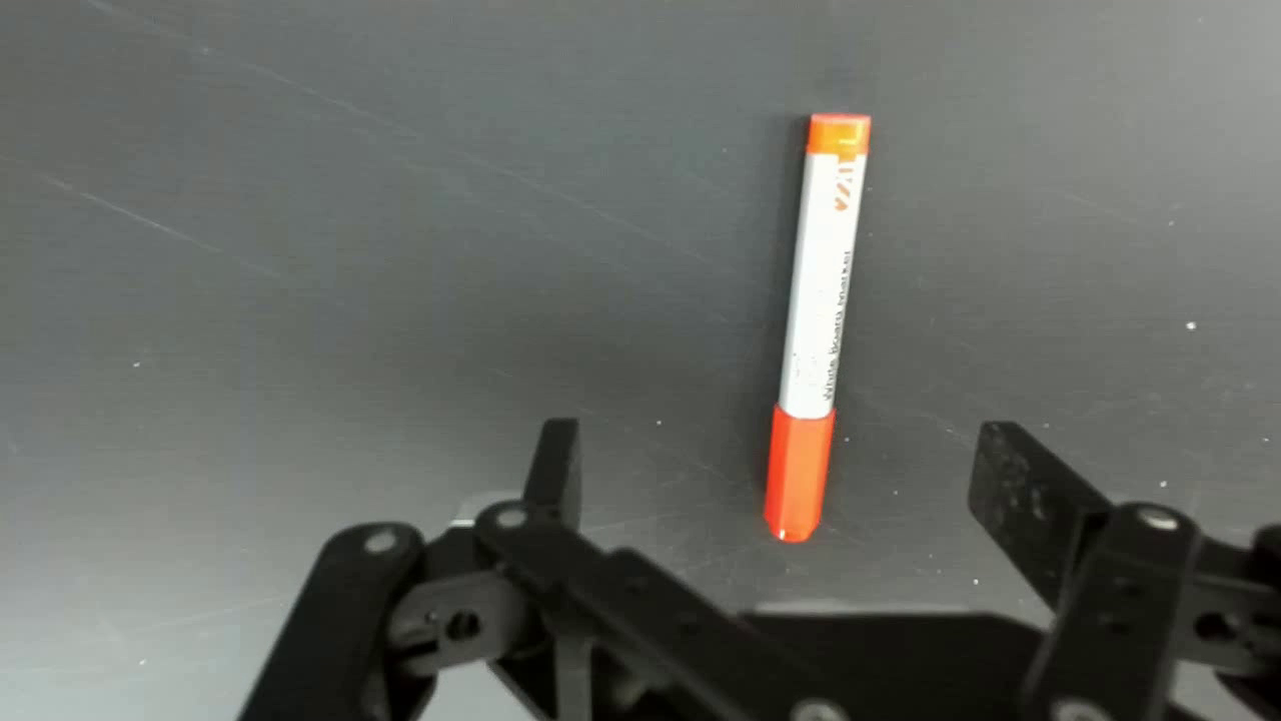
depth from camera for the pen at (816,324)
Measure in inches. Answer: 8.6in.
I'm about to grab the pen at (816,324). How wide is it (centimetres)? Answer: 1.7cm.
